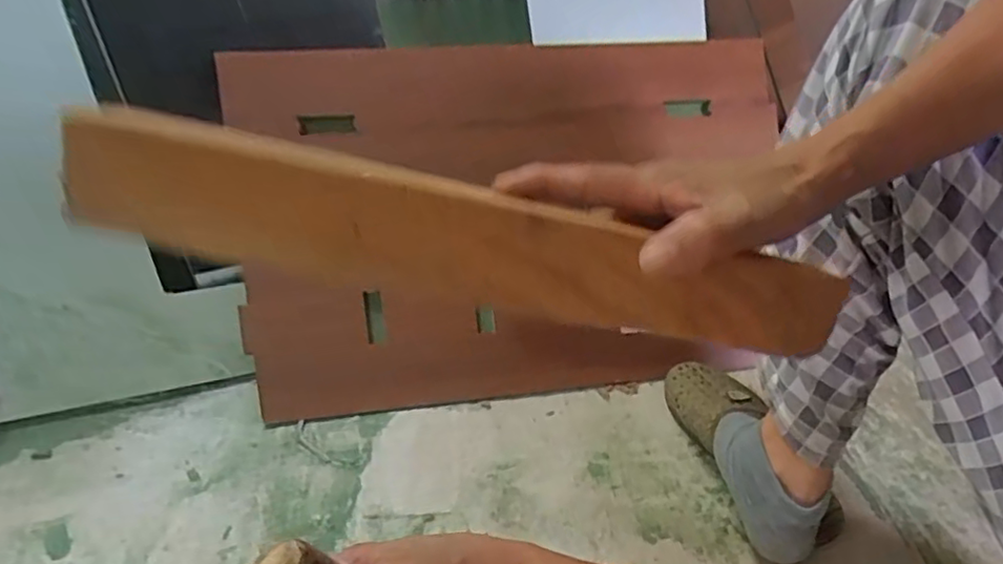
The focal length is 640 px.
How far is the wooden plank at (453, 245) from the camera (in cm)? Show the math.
Edge pixels: (60, 161), (833, 324)
Actual size ≈ 31.7 cm
Apparent size = √((833 - 60)² + (324 - 161)²) = 790 px
Depth = focal length × actual size / apparent size = 640 × 31.7 / 790 = 25.7 cm
